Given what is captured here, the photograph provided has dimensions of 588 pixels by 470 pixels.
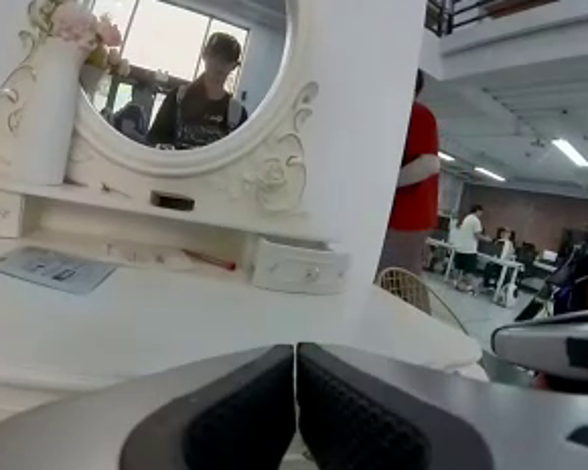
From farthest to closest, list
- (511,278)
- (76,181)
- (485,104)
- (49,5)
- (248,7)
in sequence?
(511,278) → (485,104) → (248,7) → (76,181) → (49,5)

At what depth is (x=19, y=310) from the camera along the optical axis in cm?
23.8

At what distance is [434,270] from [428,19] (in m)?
4.02

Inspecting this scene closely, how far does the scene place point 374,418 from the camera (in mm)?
72

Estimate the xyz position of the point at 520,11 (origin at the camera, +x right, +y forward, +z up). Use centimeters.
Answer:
(219.3, 207.2, 210.6)

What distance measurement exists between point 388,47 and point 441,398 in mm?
889

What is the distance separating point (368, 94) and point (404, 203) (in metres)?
0.81

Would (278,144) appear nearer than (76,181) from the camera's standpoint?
No

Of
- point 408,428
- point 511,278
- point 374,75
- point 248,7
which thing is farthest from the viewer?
point 511,278

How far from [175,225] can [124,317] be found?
295 millimetres

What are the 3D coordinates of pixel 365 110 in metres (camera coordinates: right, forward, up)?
(0.185, 0.730, 0.318)

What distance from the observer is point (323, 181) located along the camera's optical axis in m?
0.71

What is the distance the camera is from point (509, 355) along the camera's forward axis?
0.18 m

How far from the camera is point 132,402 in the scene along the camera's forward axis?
2.85 inches

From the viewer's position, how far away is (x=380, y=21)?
0.69 meters

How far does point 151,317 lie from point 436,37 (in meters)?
3.67

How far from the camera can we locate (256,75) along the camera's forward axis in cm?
61.3

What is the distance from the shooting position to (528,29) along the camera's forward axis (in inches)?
72.81

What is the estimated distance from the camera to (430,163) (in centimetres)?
134.6

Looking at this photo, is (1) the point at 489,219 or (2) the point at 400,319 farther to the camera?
(1) the point at 489,219

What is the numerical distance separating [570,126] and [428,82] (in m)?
2.38

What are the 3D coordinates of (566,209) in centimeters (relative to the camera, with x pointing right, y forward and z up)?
(498.6, 448.2, 36.1)
